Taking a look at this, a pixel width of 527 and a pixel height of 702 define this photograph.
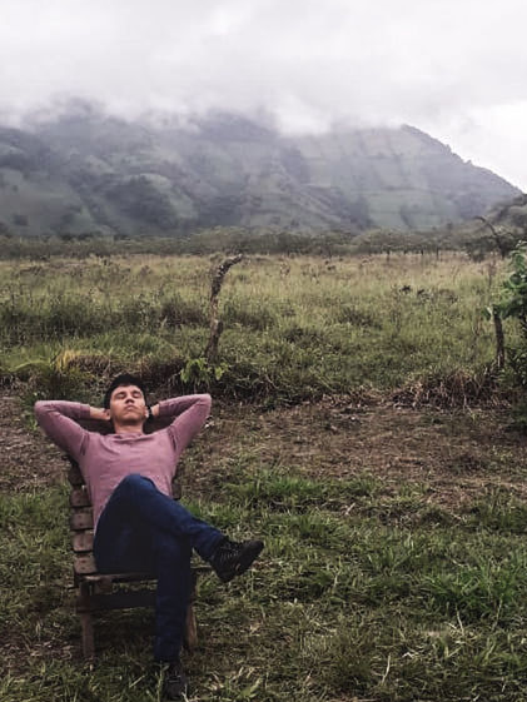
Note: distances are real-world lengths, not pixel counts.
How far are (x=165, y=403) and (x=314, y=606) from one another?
176 cm

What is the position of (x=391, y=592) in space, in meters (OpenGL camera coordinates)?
(0.89, -1.66, -5.02)

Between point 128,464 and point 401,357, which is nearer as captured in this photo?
point 128,464

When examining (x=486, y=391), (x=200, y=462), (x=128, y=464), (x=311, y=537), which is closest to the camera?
(x=128, y=464)

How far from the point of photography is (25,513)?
21.7 ft

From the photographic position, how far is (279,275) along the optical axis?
2349 cm

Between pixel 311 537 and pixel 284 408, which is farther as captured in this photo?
pixel 284 408

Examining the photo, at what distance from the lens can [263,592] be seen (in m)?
5.11

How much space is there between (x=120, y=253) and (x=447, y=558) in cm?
4413

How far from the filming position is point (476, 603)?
15.5 ft

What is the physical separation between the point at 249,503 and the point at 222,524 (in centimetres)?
53

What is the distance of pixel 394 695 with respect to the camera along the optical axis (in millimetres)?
3922

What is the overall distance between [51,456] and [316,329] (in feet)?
20.0

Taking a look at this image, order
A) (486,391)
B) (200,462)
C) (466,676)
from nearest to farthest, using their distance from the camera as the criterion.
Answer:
(466,676), (200,462), (486,391)

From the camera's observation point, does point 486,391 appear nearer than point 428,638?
No

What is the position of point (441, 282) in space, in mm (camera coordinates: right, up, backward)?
(5107, 1998, -19834)

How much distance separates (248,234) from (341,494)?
64639 millimetres

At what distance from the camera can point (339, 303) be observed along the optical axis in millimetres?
16127

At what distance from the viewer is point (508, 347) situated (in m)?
10.4

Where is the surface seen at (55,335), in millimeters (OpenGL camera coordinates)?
(-4067, 327, -13894)

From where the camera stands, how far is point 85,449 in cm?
493

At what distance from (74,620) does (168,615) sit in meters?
1.05

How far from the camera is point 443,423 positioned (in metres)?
8.97
